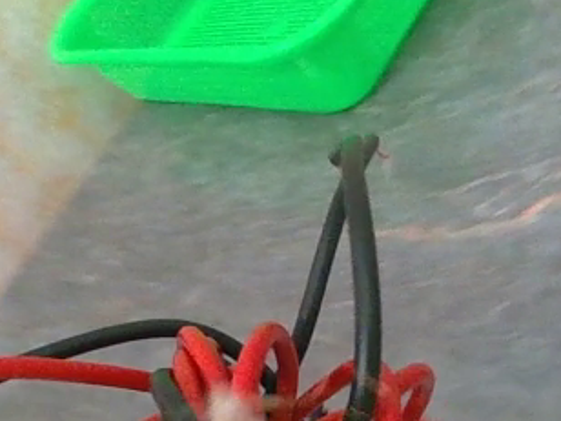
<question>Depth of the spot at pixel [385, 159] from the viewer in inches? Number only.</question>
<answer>19.7</answer>
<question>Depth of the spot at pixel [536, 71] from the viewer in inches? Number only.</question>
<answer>18.9</answer>
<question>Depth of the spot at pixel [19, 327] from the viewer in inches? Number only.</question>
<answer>23.9</answer>
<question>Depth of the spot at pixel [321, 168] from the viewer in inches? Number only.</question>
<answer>20.8</answer>
